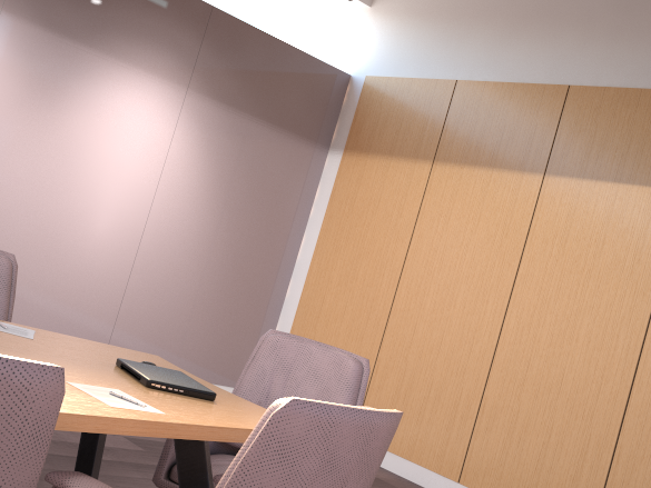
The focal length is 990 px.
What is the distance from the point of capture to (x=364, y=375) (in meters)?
3.94

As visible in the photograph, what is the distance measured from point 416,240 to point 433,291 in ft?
1.55

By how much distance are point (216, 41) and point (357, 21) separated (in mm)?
1629

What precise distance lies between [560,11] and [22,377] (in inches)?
252

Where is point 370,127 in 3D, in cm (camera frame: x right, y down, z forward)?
(38, -100, 839)

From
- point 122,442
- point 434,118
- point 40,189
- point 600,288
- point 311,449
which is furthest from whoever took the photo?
point 434,118

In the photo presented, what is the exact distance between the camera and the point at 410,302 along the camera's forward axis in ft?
24.9

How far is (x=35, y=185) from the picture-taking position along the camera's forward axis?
7030mm

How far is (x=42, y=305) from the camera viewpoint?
7219mm

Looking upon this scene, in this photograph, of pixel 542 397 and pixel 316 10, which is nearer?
pixel 542 397

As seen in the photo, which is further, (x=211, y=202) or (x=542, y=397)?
(x=211, y=202)

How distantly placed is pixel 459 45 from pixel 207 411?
566cm

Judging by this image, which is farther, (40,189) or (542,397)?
(40,189)

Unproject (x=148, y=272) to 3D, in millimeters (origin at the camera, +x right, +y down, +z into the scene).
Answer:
(-1377, 224, 7738)

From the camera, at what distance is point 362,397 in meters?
3.92

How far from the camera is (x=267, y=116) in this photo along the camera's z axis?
823 centimetres

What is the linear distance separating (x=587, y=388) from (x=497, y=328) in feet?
2.76

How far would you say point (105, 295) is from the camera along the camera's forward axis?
7527 mm

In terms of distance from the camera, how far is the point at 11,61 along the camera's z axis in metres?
6.78

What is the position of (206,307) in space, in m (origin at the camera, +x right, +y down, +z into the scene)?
(-0.98, 0.52, 8.14)

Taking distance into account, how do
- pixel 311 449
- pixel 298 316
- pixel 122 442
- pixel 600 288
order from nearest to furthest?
pixel 311 449
pixel 122 442
pixel 600 288
pixel 298 316

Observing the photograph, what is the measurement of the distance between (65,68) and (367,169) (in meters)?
2.61

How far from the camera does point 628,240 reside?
20.8 feet
